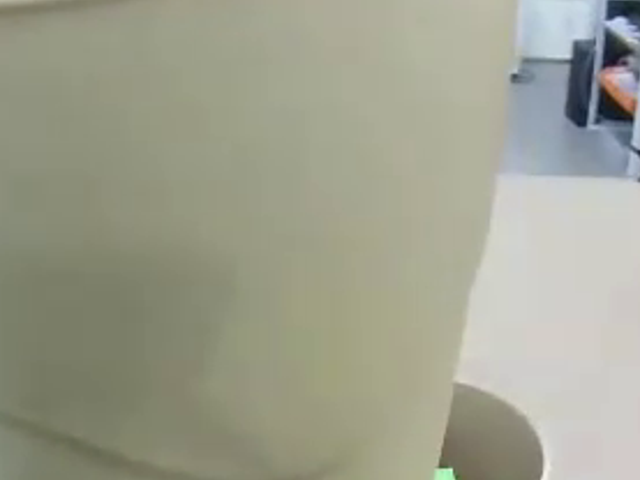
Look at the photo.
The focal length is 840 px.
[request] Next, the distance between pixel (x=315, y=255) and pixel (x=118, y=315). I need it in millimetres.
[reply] 16
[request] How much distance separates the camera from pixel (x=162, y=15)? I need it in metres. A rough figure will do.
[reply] 0.05
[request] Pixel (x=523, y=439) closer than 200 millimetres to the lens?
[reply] No.
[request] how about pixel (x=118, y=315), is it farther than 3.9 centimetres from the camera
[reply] Yes.
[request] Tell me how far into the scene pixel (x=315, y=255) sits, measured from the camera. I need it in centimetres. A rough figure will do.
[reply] 7
